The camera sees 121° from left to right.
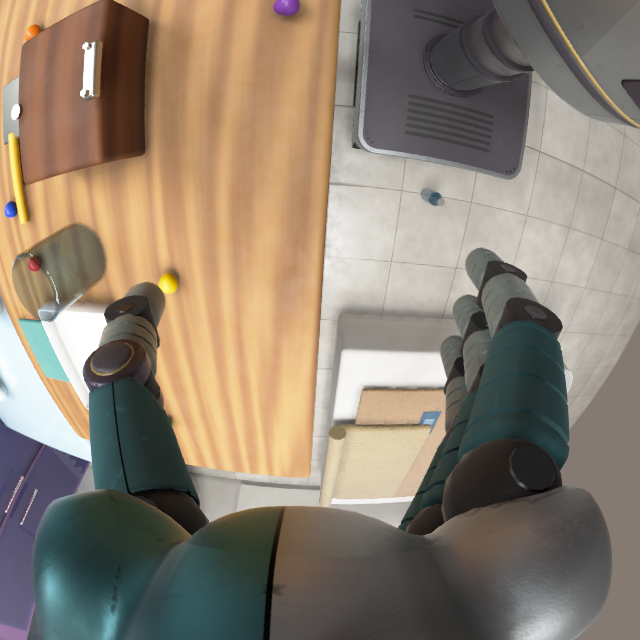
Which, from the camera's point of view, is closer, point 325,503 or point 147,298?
point 147,298

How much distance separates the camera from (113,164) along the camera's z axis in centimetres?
24.6

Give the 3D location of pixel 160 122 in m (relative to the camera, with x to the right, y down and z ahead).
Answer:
(-0.160, -0.198, 0.227)

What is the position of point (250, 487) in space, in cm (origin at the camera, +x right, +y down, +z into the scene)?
(-57.0, 137.3, 216.9)

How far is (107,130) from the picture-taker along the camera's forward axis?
0.172m

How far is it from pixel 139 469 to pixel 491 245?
1.392 m

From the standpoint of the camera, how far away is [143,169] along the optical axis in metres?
0.253

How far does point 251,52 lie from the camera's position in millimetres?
195

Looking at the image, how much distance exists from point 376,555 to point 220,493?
8.660 feet

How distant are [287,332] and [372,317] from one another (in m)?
0.983

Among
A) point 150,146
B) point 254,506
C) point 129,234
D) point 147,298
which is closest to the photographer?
point 147,298

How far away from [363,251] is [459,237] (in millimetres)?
416

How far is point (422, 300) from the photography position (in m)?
1.304

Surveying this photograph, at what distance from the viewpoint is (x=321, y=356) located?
1.483 metres

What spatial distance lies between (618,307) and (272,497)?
2903mm

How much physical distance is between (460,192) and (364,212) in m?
0.402

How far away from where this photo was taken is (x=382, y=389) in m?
1.190

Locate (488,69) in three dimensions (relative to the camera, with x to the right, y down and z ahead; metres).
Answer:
(0.355, -0.527, 0.408)

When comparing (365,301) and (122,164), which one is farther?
(365,301)

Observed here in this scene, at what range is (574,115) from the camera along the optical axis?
2.521ft

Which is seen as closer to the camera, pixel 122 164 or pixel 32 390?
pixel 122 164

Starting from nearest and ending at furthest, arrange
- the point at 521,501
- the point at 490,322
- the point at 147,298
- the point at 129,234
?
the point at 521,501, the point at 490,322, the point at 147,298, the point at 129,234

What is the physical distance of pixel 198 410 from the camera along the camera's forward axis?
17.79 inches
